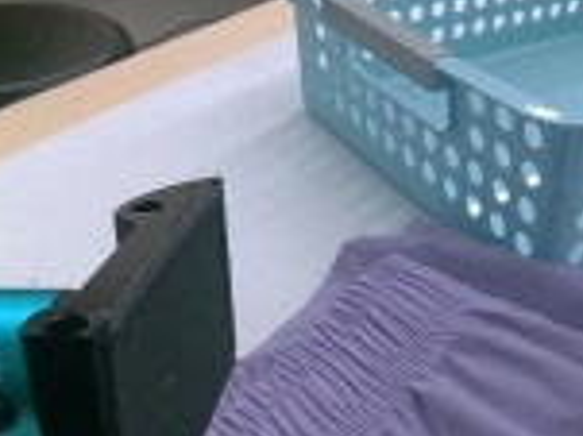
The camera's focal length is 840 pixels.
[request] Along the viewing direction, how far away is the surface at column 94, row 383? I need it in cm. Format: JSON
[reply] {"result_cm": 7.5}
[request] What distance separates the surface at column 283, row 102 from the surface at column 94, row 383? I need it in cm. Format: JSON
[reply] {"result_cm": 39.1}
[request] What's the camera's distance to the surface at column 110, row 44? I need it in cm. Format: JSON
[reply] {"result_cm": 111.8}
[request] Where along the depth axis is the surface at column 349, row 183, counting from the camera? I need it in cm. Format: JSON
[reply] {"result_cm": 39.0}
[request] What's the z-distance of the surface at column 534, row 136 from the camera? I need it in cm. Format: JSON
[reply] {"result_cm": 27.7}
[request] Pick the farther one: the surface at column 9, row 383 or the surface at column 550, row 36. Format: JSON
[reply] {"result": "surface at column 550, row 36"}
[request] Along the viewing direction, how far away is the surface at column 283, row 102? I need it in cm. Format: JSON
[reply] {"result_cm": 45.9}
